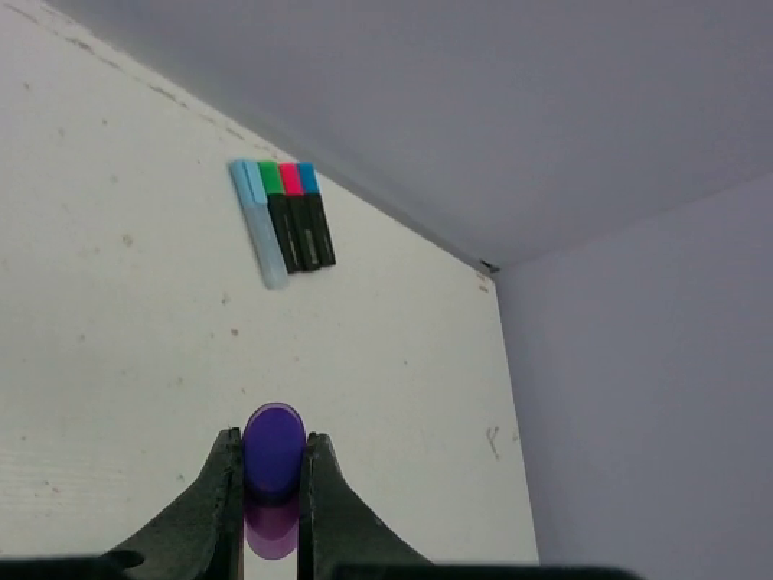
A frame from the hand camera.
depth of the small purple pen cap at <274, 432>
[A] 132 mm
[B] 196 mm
A
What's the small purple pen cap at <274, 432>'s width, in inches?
0.5 in
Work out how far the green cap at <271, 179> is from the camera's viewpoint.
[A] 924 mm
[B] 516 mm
B
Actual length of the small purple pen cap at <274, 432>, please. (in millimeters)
24 mm
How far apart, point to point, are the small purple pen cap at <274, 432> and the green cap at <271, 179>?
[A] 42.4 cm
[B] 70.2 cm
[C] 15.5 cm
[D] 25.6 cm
A
